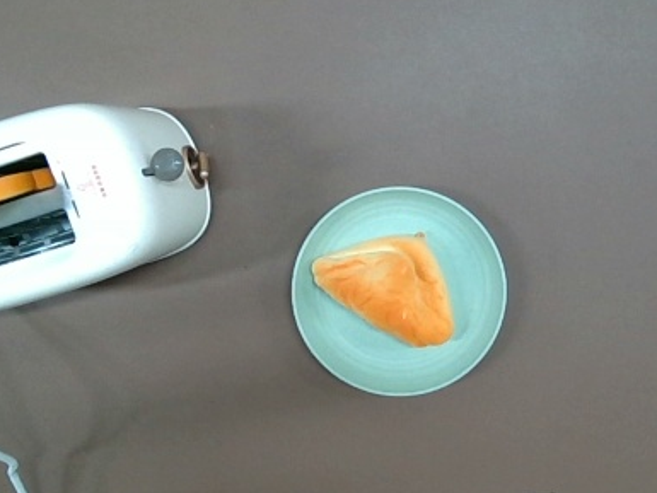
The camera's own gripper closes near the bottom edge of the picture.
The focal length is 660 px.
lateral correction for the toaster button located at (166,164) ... left
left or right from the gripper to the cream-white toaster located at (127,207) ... left
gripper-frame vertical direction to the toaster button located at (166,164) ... up
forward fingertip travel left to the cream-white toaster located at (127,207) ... 32.0 cm
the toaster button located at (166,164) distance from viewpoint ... 48.2 cm
